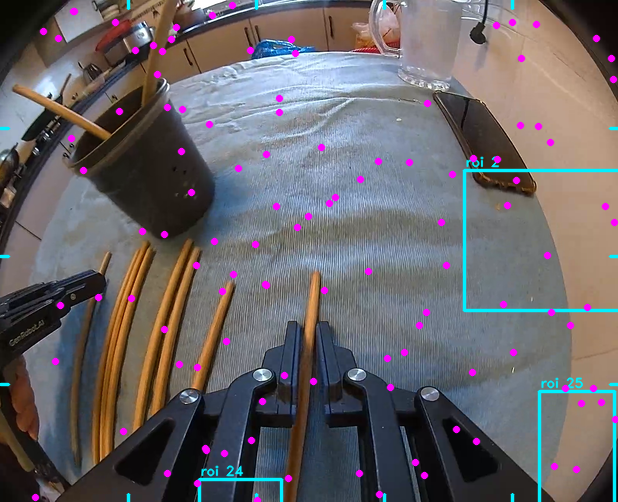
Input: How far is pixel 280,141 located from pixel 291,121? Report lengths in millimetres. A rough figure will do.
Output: 34 mm.
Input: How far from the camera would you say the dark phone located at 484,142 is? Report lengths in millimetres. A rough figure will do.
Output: 164 mm.
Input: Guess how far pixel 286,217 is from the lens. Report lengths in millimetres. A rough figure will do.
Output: 159 mm.
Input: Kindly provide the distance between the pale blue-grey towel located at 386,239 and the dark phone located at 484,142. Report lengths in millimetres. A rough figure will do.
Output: 172 mm.
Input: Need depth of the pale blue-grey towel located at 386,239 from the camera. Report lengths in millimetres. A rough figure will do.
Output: 145 mm.
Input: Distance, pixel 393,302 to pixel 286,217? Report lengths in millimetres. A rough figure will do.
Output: 88 mm.
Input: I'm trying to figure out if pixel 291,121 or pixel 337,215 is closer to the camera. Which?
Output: Pixel 337,215.
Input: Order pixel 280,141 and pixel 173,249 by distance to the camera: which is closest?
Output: Pixel 173,249.
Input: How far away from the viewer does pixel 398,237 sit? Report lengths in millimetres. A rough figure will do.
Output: 144 mm.
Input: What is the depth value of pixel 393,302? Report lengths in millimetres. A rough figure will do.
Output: 130 mm.
